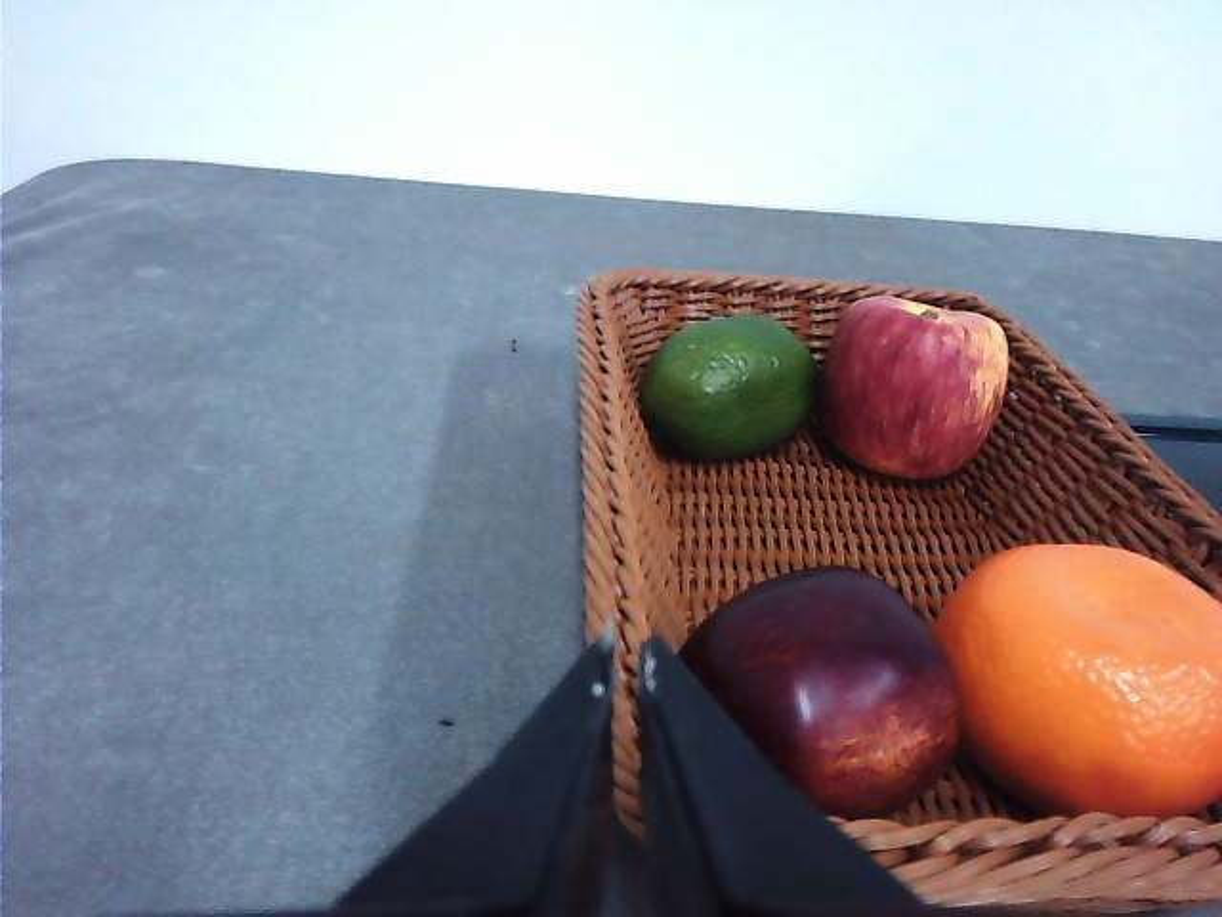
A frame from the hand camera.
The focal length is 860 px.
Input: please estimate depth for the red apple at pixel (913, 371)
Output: The red apple at pixel (913, 371) appears at a camera distance of 329 millimeters.
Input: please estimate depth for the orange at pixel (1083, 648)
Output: The orange at pixel (1083, 648) appears at a camera distance of 210 millimeters.
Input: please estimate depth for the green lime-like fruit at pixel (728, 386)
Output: The green lime-like fruit at pixel (728, 386) appears at a camera distance of 335 millimeters.
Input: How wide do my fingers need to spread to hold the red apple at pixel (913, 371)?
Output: The red apple at pixel (913, 371) is roughly 68 millimeters across.
